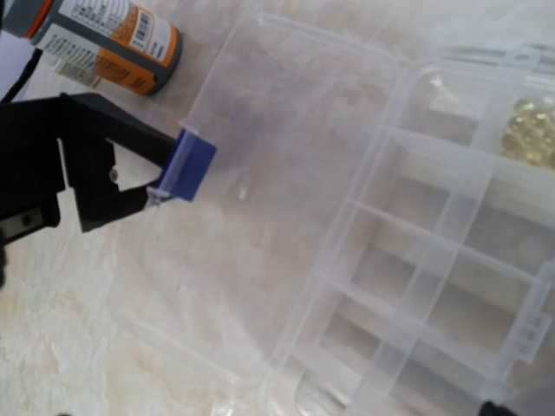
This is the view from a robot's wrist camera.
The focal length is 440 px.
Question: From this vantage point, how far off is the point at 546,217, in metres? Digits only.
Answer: 0.110

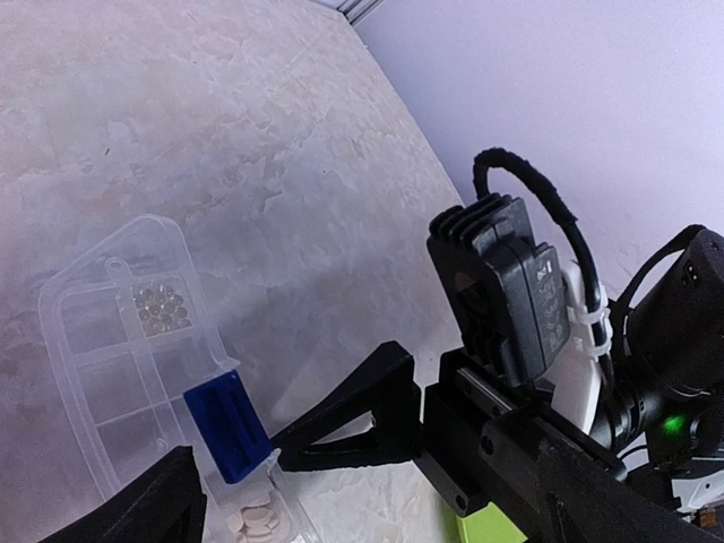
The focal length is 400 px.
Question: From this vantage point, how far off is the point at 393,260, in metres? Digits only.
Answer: 0.320

